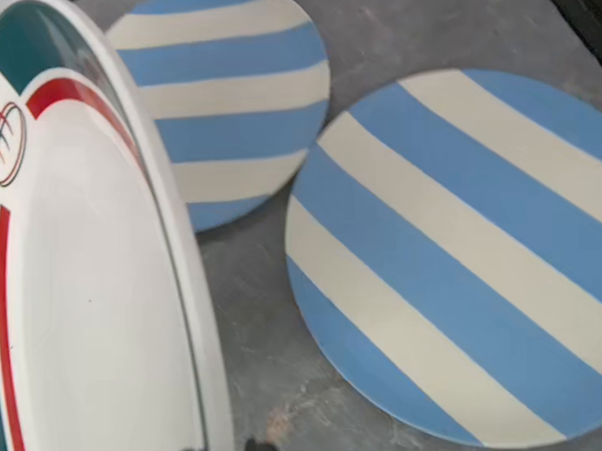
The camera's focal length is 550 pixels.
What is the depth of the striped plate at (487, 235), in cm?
30.1
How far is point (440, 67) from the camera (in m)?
0.363
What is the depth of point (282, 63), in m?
0.391
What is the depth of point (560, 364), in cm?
27.2
